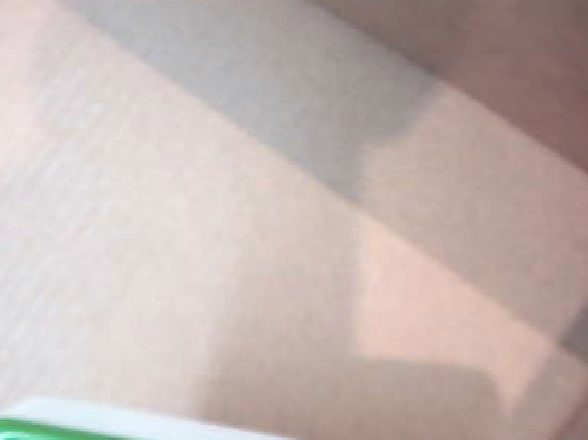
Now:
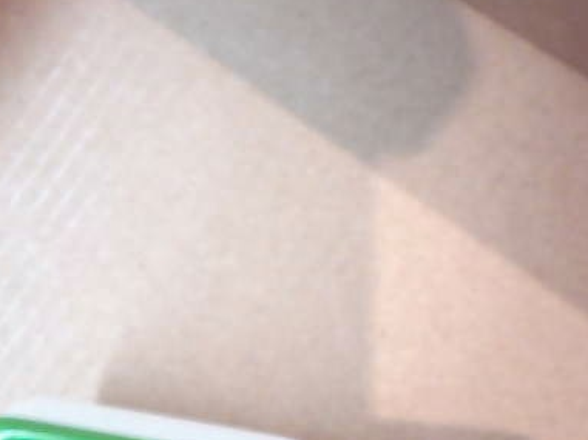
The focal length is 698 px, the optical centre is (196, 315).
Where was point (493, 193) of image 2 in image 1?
[407, 198]
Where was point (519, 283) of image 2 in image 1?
[428, 269]
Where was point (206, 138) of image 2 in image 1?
[177, 156]
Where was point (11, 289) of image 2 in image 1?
[22, 283]
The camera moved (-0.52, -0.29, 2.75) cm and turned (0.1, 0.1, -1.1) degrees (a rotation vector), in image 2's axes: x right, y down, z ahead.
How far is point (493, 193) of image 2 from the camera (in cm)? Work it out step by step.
Match in image 1: (407, 198)
Lens distortion: small
With the camera's turn undone = (407, 198) rotated by (-0.1, -0.1, 1.1) degrees = (408, 203)
Parallax in x = 408 - 493 = -85 px
Pixels from centre = 408 - 196 = 212 px
Depth = (focal length * move right - pixels from centre * move ahead) / parallax = (698 * (-0.52) - 212 * 2.75) / (-85) = (-362.96 - 583) / (-85) = -945.96 / (-85) = 11.1 cm
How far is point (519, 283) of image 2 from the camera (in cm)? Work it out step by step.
Match in image 1: (428, 269)
Lens distortion: small
With the camera's turn undone = (428, 269) rotated by (-0.1, -0.1, 1.1) degrees = (427, 275)
Parallax in x = 427 - 519 = -92 px
Pixels from centre = 427 - 196 = 231 px
Depth = (focal length * move right - pixels from centre * move ahead) / parallax = (698 * (-0.52) - 231 * 2.75) / (-92) = (-362.96 - 635.25) / (-92) = -998.21 / (-92) = 10.9 cm
